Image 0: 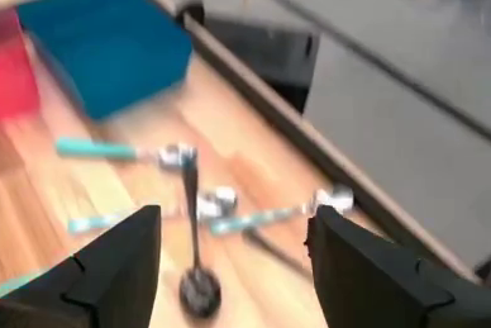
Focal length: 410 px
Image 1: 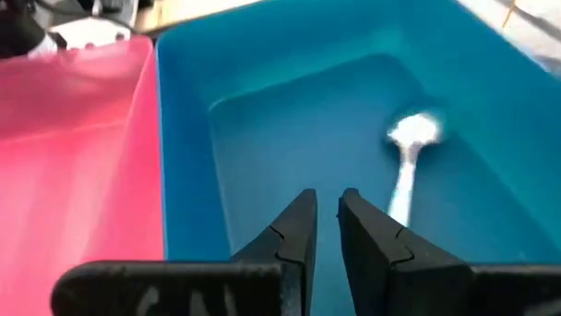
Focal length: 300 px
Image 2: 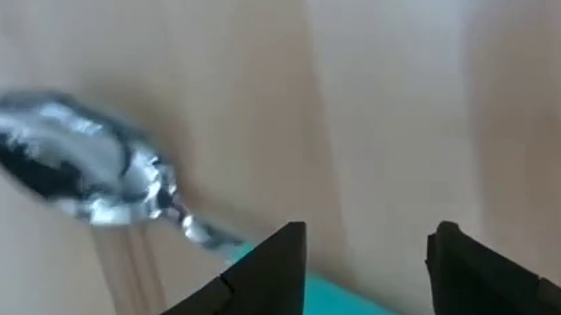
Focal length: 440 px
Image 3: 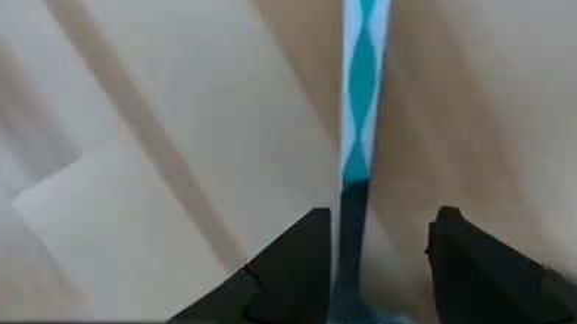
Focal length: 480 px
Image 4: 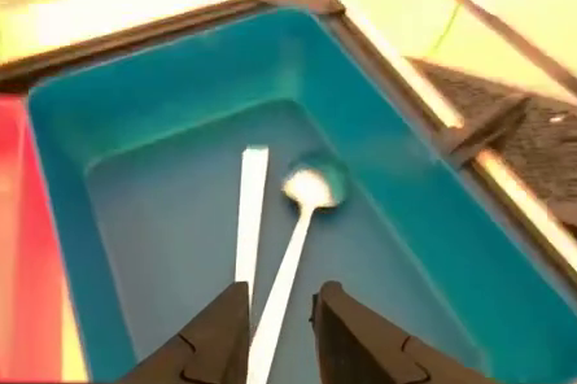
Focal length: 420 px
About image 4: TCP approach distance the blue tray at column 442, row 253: 4in
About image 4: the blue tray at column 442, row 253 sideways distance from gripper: 4in to the right
